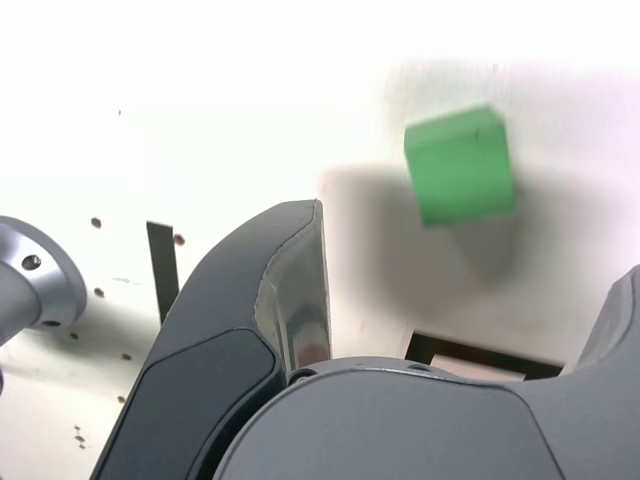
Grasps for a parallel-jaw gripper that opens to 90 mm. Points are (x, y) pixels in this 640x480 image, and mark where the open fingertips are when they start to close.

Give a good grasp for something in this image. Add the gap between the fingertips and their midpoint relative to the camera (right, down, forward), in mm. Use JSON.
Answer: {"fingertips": [[392, 173], [523, 141]], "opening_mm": 62, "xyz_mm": [68, -40, 192]}

